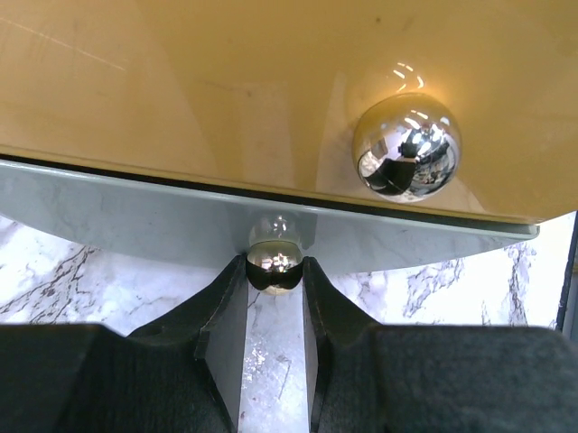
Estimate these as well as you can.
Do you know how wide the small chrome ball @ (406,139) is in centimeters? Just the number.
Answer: 2.1
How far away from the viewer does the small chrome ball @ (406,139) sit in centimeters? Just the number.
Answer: 6.8
